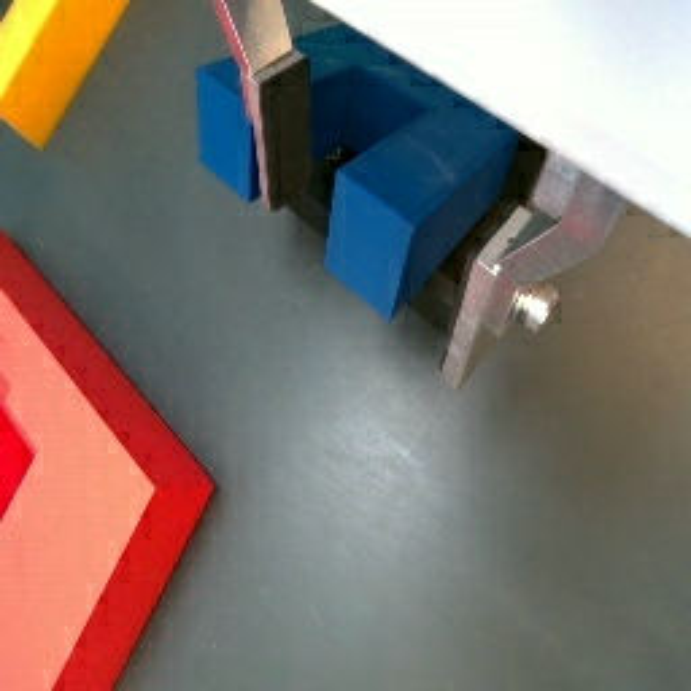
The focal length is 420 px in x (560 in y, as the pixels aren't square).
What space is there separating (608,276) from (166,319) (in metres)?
0.242

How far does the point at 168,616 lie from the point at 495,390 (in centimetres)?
19.5

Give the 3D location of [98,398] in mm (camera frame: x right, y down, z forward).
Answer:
(-119, 19, 210)

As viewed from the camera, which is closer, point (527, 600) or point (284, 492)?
point (527, 600)

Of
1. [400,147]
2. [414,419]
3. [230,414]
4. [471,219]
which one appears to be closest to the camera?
[400,147]

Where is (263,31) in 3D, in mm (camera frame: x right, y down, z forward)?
(-26, -82, 145)

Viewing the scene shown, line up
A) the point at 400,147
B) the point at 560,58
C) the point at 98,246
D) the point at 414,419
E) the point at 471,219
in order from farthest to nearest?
the point at 98,246
the point at 414,419
the point at 471,219
the point at 400,147
the point at 560,58

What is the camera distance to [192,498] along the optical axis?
21.5 centimetres

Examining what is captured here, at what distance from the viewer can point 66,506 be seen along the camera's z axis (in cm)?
19.4

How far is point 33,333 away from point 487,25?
0.236m

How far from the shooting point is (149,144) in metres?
0.287

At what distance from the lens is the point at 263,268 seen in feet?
0.813

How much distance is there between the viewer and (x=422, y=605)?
0.645 ft

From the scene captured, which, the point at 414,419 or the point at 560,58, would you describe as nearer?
the point at 560,58

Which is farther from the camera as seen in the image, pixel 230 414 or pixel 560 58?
pixel 230 414

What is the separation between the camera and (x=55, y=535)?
0.633 feet

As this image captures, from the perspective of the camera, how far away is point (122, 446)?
191 millimetres

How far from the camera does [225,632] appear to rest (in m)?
0.219

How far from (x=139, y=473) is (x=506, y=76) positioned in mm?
181

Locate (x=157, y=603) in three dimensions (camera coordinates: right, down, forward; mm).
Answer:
(-99, 106, 232)

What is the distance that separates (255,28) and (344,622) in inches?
7.66

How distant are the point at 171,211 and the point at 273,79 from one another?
0.153m

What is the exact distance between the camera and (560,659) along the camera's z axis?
17.9 cm
